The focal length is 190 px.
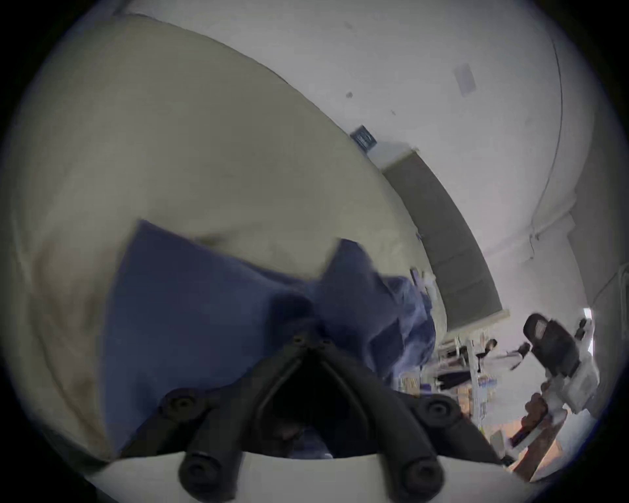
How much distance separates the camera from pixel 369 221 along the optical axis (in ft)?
1.401

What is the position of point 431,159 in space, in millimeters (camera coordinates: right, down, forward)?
(942, -745, 1188)

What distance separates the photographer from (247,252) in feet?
0.474

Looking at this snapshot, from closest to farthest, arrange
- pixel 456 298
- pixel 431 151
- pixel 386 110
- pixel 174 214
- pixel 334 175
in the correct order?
pixel 174 214 < pixel 334 175 < pixel 456 298 < pixel 386 110 < pixel 431 151

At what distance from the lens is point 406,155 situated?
1107mm

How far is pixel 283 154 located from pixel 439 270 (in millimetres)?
853

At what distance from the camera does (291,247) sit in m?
0.188

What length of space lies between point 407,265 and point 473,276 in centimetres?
43.2

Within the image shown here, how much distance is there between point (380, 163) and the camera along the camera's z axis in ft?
4.051

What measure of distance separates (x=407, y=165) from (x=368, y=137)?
320 millimetres

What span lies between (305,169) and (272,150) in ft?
0.232

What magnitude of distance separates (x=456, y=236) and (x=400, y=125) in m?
0.810

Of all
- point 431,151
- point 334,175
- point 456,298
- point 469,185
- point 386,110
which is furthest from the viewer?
point 469,185

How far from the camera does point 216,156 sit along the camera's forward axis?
6.19 inches

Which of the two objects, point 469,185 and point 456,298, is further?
point 469,185

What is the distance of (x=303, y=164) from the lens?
0.970ft

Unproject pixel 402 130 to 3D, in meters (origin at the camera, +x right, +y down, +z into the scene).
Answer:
(0.592, -0.827, 1.000)

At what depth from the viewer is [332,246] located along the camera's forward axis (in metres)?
0.248

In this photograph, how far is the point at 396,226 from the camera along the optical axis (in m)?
0.632

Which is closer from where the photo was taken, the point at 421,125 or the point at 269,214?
the point at 269,214

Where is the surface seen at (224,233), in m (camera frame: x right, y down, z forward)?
(-0.071, -0.015, 0.136)

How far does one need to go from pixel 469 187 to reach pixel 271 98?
202.6cm
